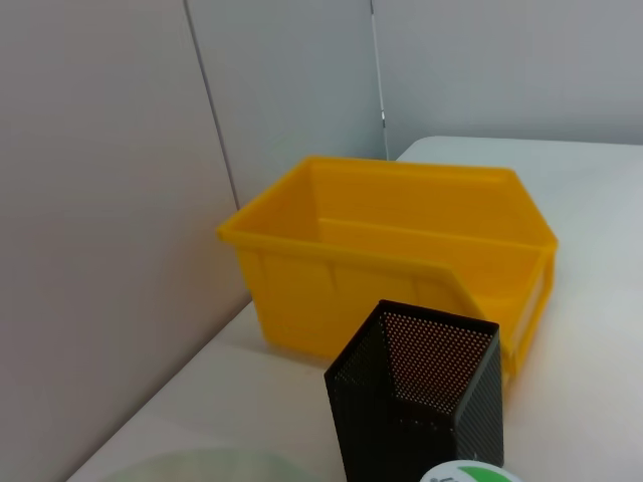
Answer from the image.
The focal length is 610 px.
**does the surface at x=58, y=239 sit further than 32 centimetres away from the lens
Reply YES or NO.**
YES

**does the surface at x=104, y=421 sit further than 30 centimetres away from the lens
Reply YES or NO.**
YES

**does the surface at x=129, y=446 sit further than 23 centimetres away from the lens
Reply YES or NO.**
YES

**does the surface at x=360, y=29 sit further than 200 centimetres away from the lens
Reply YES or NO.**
NO

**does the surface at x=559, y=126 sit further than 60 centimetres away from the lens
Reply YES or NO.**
YES

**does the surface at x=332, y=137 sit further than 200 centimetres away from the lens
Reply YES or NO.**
NO

